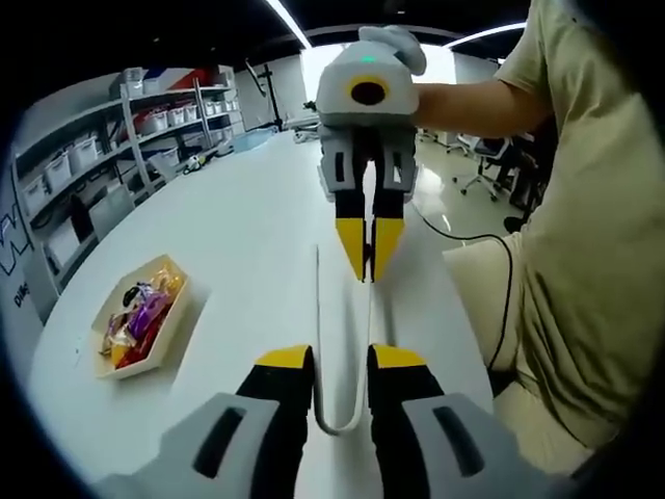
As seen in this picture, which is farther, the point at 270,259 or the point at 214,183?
the point at 214,183

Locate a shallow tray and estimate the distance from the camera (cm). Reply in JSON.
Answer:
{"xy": [179, 312], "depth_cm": 18.5}

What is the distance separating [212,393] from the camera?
0.434 ft

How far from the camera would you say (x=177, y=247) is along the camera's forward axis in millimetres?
330

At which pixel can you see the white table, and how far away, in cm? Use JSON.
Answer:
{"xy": [249, 218], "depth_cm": 36.5}

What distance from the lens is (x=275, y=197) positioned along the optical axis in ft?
1.392

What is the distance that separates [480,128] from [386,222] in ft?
0.688

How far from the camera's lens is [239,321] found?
0.194m

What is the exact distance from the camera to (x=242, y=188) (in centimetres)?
51.5

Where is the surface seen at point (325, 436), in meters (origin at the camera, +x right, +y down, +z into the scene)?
(-0.008, 0.125, 0.107)

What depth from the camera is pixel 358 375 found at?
14.2cm

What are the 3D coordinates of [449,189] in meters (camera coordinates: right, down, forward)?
(1.178, -0.626, 2.029)

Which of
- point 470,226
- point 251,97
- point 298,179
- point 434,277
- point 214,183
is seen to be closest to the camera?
point 434,277

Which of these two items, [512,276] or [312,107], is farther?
[312,107]

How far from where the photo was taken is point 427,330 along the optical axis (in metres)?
0.162

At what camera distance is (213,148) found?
112.5cm

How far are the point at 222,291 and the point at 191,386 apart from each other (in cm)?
11.9

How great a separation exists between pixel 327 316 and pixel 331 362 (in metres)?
0.045

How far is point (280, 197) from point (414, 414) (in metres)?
0.426
